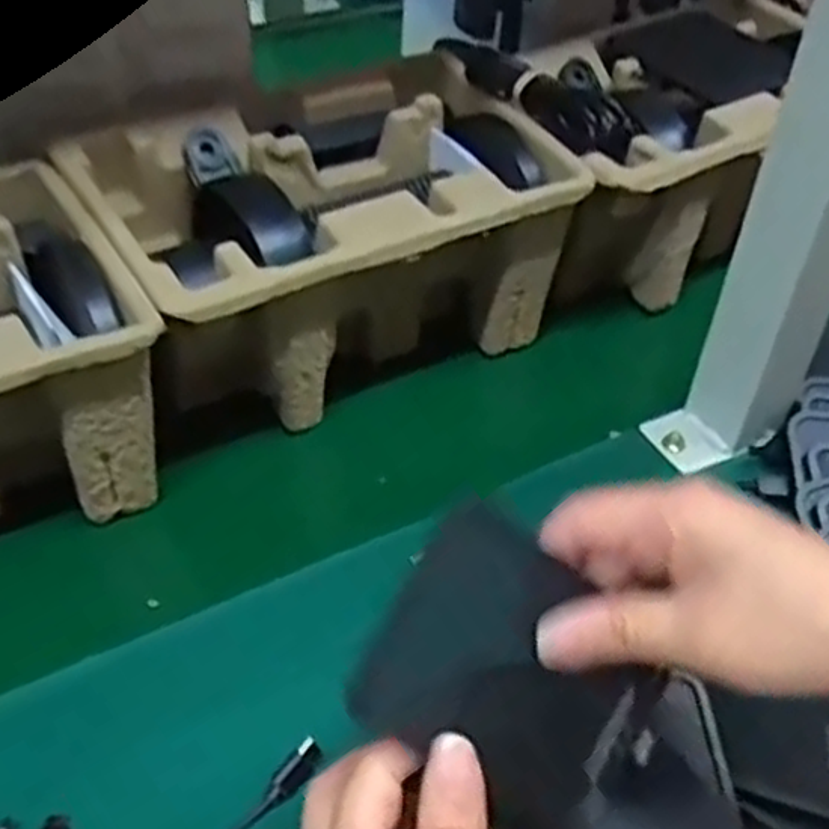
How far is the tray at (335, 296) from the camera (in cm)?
52.4
